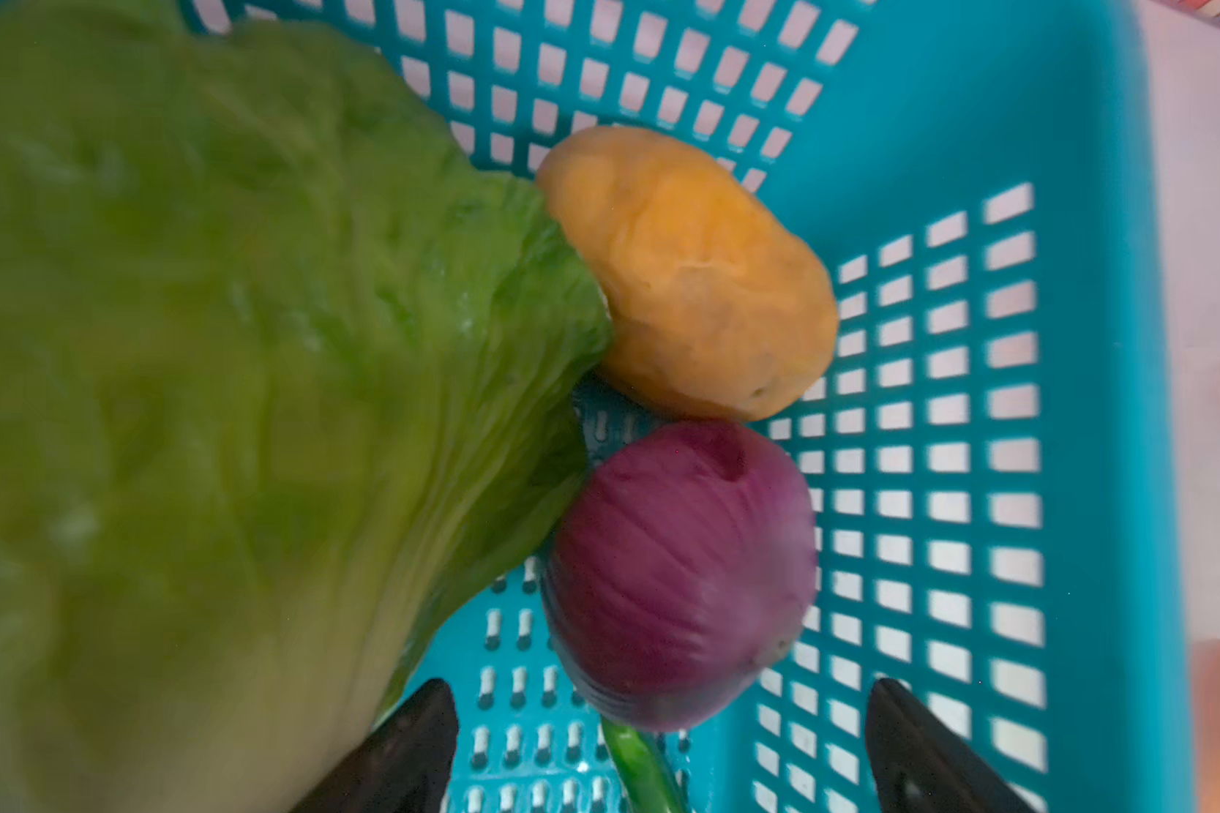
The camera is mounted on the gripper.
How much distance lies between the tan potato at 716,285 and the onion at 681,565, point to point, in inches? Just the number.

2.3

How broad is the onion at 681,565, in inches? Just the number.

2.7

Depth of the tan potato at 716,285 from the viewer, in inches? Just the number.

4.5

